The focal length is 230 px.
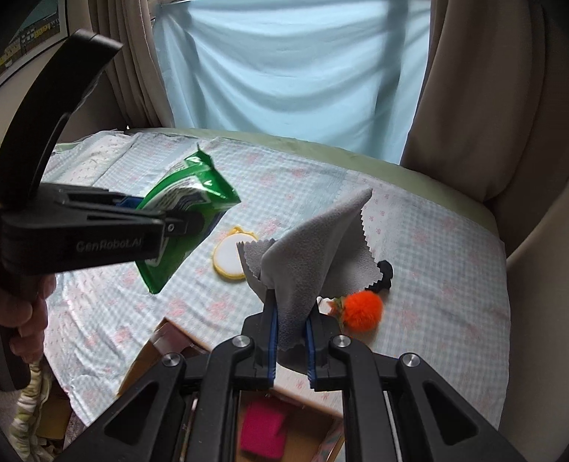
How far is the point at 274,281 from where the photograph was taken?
0.339ft

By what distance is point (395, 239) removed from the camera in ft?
1.561

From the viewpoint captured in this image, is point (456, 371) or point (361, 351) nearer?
point (361, 351)

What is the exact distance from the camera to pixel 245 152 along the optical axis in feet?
2.308

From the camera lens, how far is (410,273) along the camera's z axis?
0.422 m

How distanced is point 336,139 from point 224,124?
595mm

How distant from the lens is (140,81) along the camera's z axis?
774 millimetres

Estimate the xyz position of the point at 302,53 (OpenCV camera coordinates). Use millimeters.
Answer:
(64, -678, 673)

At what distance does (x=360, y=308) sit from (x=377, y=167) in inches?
18.30

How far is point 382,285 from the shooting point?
0.392 meters

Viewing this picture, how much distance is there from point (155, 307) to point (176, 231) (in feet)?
1.207

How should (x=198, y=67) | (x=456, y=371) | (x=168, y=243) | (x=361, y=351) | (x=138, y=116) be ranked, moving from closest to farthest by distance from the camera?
(x=361, y=351) < (x=168, y=243) < (x=456, y=371) < (x=198, y=67) < (x=138, y=116)

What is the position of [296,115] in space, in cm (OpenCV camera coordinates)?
(5.1, -50.4, 89.7)

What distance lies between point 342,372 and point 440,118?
0.700 metres

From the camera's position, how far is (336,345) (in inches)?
2.84

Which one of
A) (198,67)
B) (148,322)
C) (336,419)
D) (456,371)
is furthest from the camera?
(198,67)

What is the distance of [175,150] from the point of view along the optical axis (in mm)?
774

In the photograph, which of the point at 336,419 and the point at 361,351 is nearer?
the point at 361,351

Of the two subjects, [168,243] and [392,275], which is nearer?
[168,243]

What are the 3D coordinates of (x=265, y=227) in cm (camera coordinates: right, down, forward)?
(-4.3, -0.8, 51.8)

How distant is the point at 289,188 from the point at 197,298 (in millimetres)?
354

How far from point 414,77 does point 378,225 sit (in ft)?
1.923

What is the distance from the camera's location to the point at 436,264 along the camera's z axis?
0.427 meters
